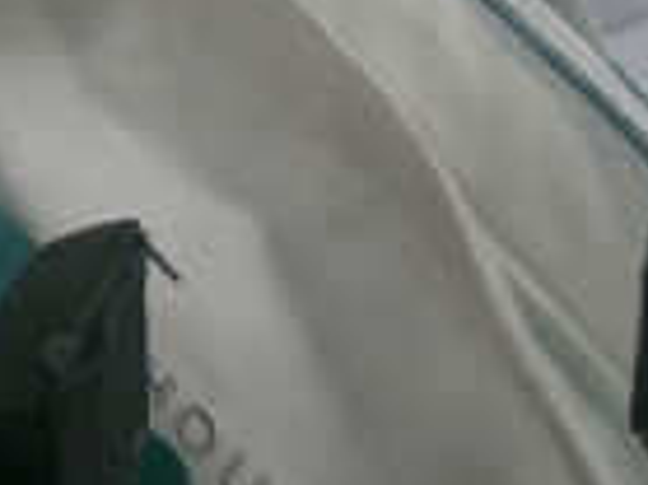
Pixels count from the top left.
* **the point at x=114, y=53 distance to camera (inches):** 7.5
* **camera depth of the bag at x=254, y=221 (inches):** 7.1
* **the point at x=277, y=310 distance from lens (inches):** 7.0
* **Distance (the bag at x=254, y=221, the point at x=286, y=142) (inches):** 0.6
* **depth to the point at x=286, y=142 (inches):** 6.8
